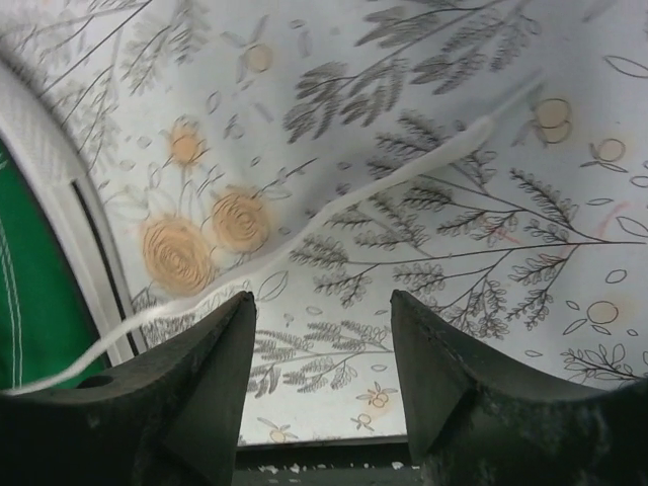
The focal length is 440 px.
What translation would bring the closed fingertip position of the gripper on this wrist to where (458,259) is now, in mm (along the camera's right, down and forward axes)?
(49, -14, 9)

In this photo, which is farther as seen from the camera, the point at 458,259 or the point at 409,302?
the point at 458,259

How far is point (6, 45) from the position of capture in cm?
19.4

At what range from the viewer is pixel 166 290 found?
0.700 feet

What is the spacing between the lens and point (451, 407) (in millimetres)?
81

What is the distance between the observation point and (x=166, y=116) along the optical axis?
179 mm

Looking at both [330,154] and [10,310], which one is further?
[10,310]

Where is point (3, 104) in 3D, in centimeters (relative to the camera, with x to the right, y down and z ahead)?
(-13.1, -5.7, 17.8)

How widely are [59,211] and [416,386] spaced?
16.7 centimetres

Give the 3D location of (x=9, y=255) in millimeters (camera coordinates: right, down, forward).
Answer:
(-136, 6, 188)

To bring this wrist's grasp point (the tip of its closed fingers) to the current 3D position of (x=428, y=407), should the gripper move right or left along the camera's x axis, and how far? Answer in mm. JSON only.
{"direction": "right", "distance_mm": 24}

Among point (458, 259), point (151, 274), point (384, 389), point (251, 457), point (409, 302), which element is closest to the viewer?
point (409, 302)

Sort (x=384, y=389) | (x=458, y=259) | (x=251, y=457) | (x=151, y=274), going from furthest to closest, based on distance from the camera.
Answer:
(x=251, y=457) > (x=151, y=274) > (x=384, y=389) > (x=458, y=259)

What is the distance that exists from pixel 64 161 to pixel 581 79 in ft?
0.658

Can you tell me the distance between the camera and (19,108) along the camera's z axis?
182 millimetres

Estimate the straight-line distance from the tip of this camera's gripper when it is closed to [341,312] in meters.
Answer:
0.036

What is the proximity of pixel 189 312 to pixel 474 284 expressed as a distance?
0.437ft

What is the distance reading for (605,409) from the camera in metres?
0.041

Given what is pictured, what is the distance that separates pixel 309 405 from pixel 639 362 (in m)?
0.136

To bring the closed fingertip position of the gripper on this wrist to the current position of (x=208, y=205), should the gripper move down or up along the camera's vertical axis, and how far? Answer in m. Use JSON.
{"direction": "up", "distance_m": 0.036}

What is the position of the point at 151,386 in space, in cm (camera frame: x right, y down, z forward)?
(-2.8, 2.4, 7.1)

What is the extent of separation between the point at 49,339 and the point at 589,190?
226mm

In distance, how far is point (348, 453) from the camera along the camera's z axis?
0.689 feet

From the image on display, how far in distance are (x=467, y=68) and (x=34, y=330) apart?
20.8 cm

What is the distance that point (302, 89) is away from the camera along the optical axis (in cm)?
15.6

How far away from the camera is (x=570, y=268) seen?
0.479 feet

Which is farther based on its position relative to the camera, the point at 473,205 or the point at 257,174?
the point at 257,174
